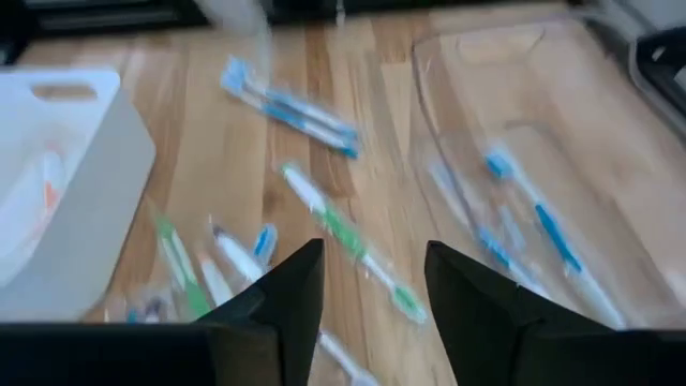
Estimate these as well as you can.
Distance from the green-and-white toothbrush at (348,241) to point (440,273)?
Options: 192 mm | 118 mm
192 mm
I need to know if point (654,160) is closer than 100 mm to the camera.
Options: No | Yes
No
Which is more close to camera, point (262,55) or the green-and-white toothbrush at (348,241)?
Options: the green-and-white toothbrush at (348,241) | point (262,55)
the green-and-white toothbrush at (348,241)
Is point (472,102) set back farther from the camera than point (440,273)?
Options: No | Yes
Yes
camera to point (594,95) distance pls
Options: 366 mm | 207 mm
366 mm
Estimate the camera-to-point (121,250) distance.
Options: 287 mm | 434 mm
287 mm
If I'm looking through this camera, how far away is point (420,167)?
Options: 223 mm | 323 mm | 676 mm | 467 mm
323 mm
